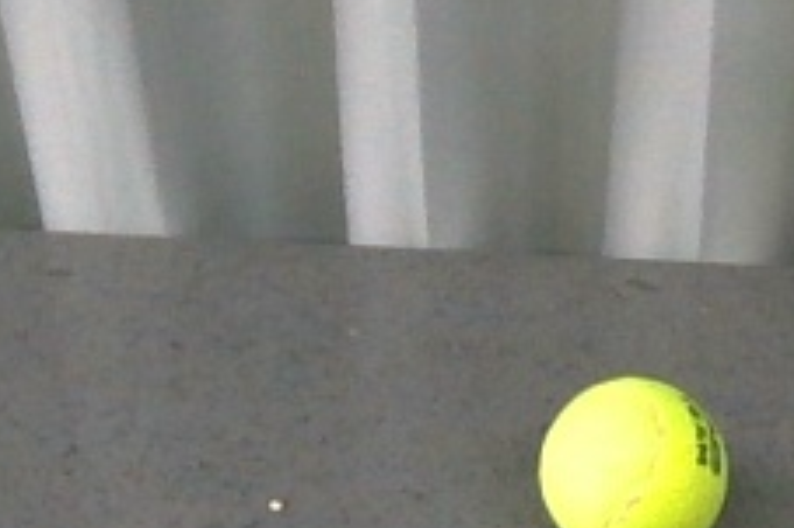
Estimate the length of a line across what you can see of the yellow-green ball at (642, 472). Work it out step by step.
Actual size ≈ 6.6 cm
Edges: (540, 472), (725, 472)
Apparent size = 725 − 540 = 185 px
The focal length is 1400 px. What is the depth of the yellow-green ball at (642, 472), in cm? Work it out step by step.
Distance = focal length × actual size / apparent size = 1400 × 6.6 / 185 = 49.9 cm
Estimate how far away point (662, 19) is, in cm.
64.5
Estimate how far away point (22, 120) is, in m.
0.691
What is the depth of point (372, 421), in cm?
57.9
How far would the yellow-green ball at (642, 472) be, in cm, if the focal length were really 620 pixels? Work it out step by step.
Distance = focal length × actual size / apparent size = 620 × 6.6 / 185 = 22.1 cm
